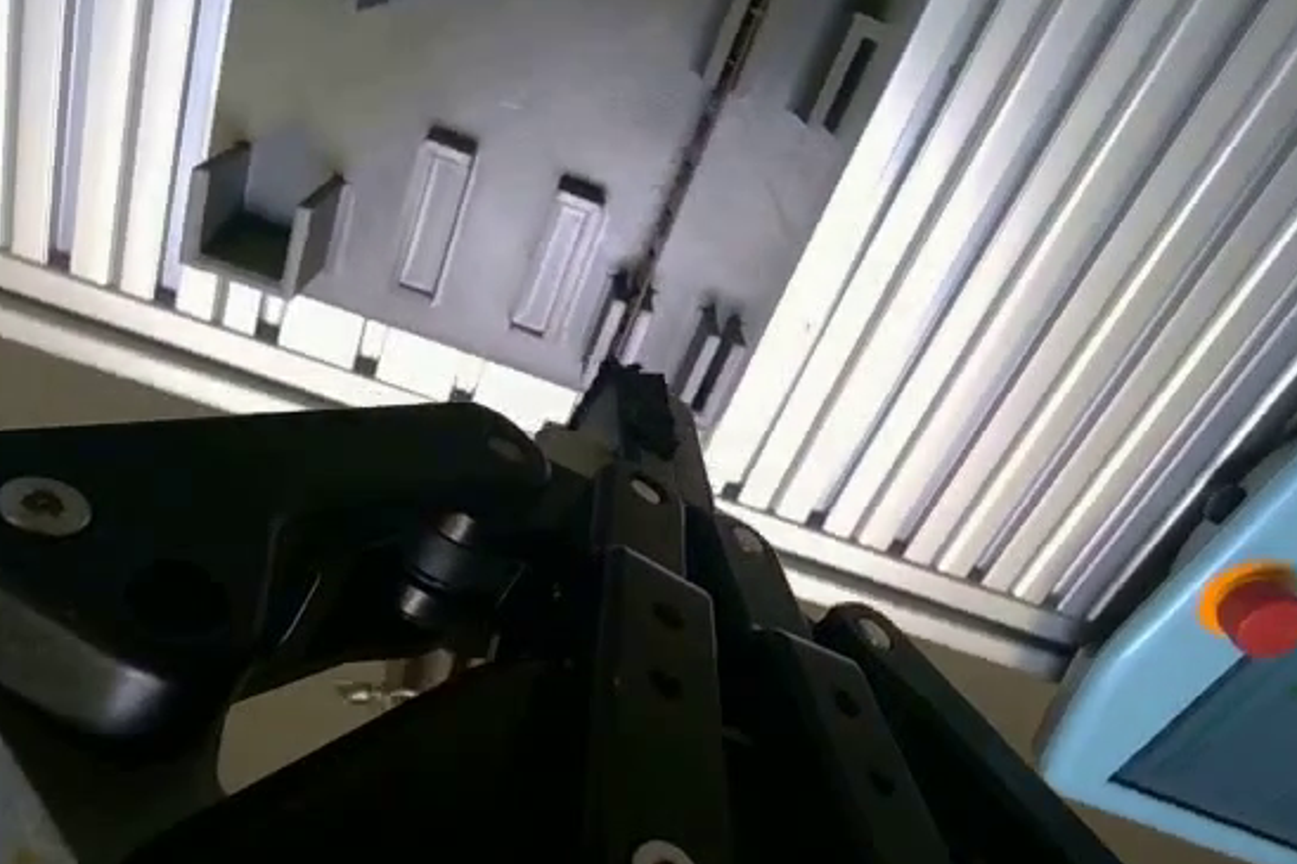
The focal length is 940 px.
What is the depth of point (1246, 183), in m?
0.328
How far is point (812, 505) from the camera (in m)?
0.401
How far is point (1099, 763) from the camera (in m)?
0.414
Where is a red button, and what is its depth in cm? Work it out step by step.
Location: (1262, 616)
Edge pixels: (1235, 587), (1295, 647)
Size in the image = sqrt((1295 - 1235)**2 + (647 - 587)**2) = 85 px
True size ~ 3.0 cm
Distance = focal length * true size / size in the image = 940 * 3.0 / 85 = 33.2 cm
